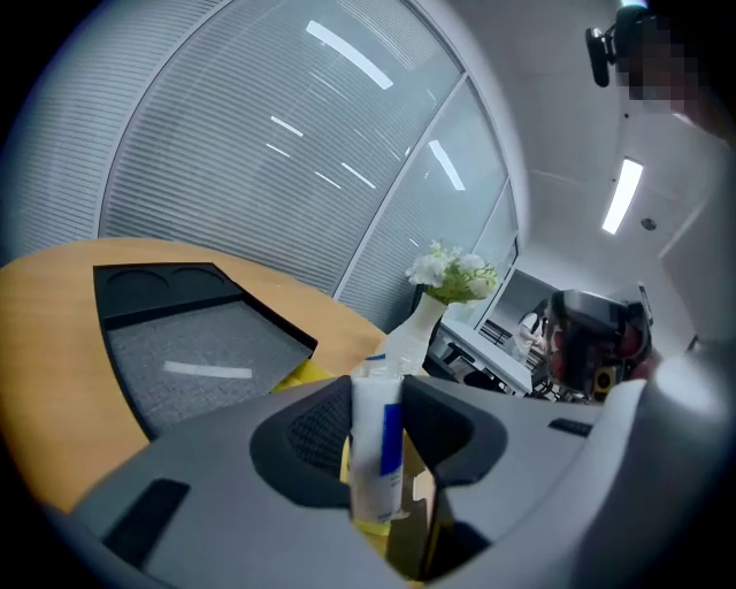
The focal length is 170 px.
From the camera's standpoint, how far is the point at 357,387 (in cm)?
8.8

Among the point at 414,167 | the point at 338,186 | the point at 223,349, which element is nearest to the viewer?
the point at 223,349

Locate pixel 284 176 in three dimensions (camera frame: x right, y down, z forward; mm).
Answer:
(-306, -425, 522)

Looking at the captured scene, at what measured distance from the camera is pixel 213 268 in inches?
9.41

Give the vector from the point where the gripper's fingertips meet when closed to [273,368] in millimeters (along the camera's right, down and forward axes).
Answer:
(-115, 30, 61)

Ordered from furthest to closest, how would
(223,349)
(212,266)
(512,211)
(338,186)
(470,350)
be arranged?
(512,211)
(470,350)
(338,186)
(212,266)
(223,349)

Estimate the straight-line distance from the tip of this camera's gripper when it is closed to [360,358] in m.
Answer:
0.296

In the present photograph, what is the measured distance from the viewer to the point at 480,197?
1.167 meters

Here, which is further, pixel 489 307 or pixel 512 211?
pixel 489 307

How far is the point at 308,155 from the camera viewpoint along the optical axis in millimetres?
525

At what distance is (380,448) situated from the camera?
0.082 meters

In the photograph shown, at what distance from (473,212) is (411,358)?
1.399 m

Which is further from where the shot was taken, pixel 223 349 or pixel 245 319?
pixel 245 319

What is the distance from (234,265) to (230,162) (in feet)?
1.154

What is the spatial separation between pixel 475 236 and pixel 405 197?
951mm

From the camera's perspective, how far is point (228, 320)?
19.1 cm

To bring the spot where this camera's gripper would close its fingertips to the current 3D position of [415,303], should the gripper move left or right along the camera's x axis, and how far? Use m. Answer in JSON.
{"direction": "right", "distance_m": 0.276}

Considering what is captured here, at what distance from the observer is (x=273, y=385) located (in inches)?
5.97

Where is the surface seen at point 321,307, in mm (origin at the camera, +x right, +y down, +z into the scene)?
(-153, 45, 542)

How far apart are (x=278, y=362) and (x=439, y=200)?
1.149 meters

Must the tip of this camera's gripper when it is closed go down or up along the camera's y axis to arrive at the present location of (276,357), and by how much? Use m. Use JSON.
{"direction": "down", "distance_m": 0.024}

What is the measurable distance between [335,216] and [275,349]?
2.109ft

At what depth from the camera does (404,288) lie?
1154 mm

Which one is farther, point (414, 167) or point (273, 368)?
point (414, 167)

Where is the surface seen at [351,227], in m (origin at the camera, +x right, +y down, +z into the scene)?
(-0.082, -0.305, 0.762)

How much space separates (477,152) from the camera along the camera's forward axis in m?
0.927

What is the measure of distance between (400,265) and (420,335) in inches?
29.88
